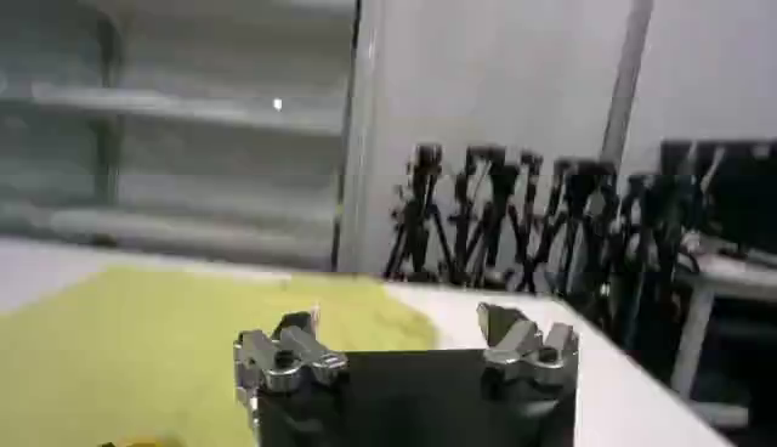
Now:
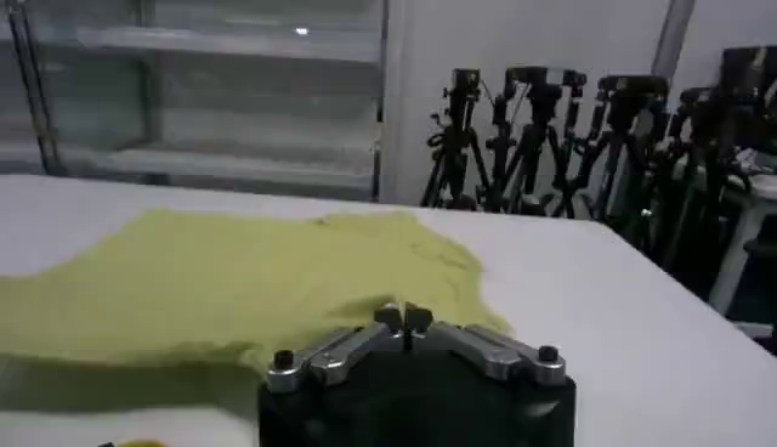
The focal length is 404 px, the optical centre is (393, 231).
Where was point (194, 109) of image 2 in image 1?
[153, 172]
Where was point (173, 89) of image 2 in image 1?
[132, 150]
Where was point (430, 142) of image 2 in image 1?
[392, 214]
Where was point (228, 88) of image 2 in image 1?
[191, 152]
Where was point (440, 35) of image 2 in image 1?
[405, 115]
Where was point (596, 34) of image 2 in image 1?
[549, 121]
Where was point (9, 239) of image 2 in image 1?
out of view
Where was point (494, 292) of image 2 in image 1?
hidden
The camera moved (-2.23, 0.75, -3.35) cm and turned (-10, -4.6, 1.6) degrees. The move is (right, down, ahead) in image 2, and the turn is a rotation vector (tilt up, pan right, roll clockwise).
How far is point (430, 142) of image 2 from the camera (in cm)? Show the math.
Match in image 1: (392, 214)
Lens distortion: small
With the camera's turn undone = (392, 214) rotated by (10, 4.6, -1.6) degrees = (423, 141)
Parallax in x = 423 - 430 = -7 px, too small to triangulate
Depth by eye ≈ 147.5 cm
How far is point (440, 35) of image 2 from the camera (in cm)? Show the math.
Match in image 1: (405, 115)
Lens distortion: small
With the camera's turn undone = (405, 115) rotated by (10, 4.6, -1.6) degrees = (435, 32)
Parallax in x = 435 - 440 = -5 px, too small to triangulate
Depth by eye ≈ 162.5 cm
